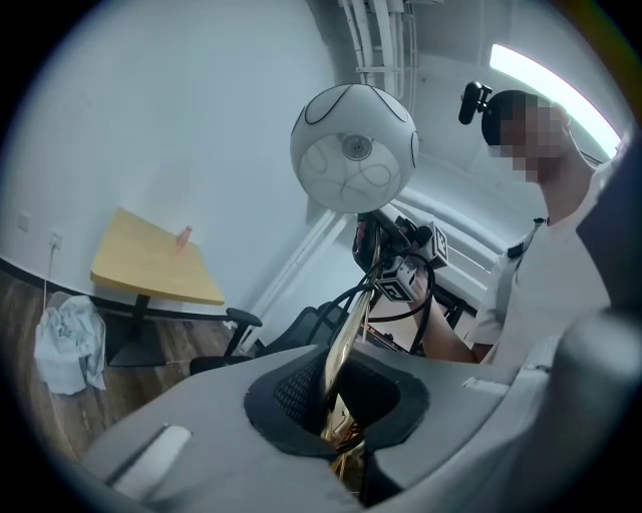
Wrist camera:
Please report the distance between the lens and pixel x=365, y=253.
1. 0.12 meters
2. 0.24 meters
2

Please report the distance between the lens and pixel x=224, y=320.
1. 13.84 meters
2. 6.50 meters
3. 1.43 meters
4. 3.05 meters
3

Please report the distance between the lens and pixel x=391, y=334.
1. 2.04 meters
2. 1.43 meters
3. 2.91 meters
2

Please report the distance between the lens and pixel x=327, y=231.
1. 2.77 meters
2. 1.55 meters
2

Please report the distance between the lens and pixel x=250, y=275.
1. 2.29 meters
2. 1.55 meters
2

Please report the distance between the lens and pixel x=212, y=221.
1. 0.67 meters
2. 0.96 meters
2

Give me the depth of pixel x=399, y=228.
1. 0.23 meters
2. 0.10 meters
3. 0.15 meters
1

